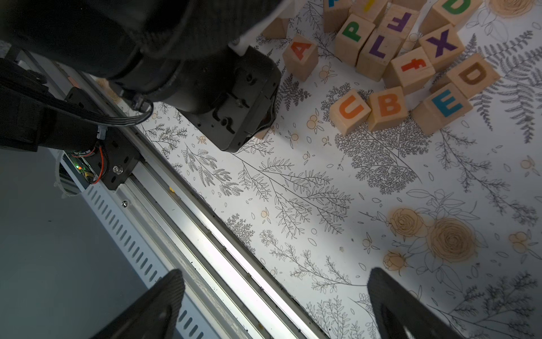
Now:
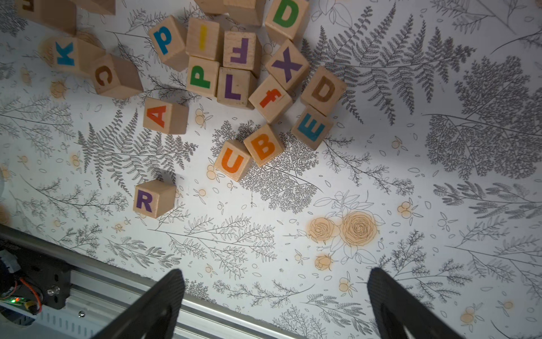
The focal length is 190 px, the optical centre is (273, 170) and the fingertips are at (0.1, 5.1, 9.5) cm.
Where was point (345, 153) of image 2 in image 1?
[462, 153]
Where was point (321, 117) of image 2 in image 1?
[462, 98]
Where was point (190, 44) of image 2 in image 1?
[357, 4]
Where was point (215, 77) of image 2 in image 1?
[367, 35]
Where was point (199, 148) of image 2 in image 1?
[311, 97]
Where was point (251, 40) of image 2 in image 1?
[414, 16]
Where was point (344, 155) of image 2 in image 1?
[460, 155]
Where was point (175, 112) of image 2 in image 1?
[314, 53]
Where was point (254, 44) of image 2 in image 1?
[414, 20]
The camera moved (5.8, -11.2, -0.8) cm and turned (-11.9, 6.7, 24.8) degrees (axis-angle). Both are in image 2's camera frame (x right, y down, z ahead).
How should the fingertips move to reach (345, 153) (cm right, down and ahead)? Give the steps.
In image 1: (462, 153)
Lens distortion: small
Corrected for the turn = (462, 153) rotated by (11.9, -6.7, -24.8) degrees = (404, 44)
Shift in y = 44 − 153 = -109 px
Pixels from centre = 44 − 170 = -126 px
Depth = (focal length × move down − pixels from centre × move ahead) / shift = (190 × (-11.2) − (-126) × (-0.8)) / (-109) = (-2128 − 100.8) / (-109) = -2228.8 / (-109) = 20.4 cm
Right of the camera = (x − centre x) × depth / focal length = (345 − 273) × 20.4 / 190 = 7.7 cm
Down from the camera = (y − centre y) × depth / focal length = (153 − 170) × 20.4 / 190 = -1.8 cm
From the fingertips = (right, down, depth) − fingertips = (7.7, -1.8, 20.4) − (0.1, 5.1, 9.5) = (7.6, -6.9, 10.9) cm
Between the fingers? no
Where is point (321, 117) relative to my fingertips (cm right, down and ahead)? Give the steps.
In image 1: (462, 98)
Lens distortion: small
Corrected for the turn = (462, 98) rotated by (11.9, -6.7, -24.8) degrees = (390, -16)
Shift in y = -16 − 117 = -133 px
Pixels from centre = -16 − 170 = -186 px
Depth = (focal length × move down − pixels from centre × move ahead) / shift = (190 × (-11.2) − (-186) × (-0.8)) / (-133) = (-2128 − 148.8) / (-133) = -2276.8 / (-133) = 17.1 cm
Right of the camera ≈ 4.4 cm
Down from the camera ≈ -4.4 cm
From the fingertips = (right, down, depth) − fingertips = (4.4, -4.4, 17.1) − (0.1, 5.1, 9.5) = (4.3, -9.5, 7.6) cm
Between the fingers? no
